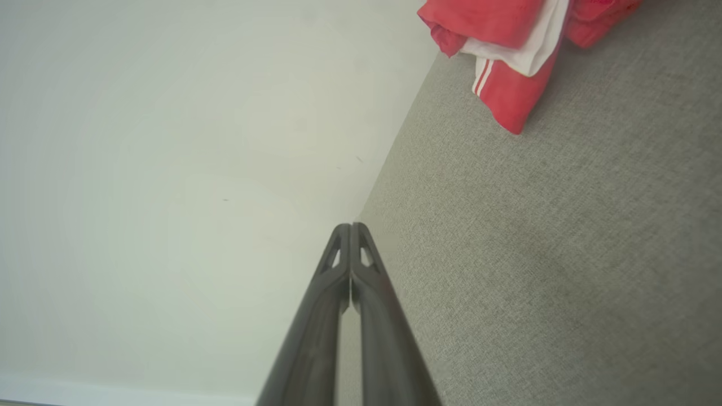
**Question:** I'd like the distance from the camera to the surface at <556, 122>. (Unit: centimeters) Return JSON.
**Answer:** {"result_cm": 18.1}

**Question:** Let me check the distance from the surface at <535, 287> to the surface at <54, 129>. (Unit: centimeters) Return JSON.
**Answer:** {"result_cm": 68.7}

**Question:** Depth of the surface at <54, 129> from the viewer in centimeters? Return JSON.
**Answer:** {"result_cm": 42.5}

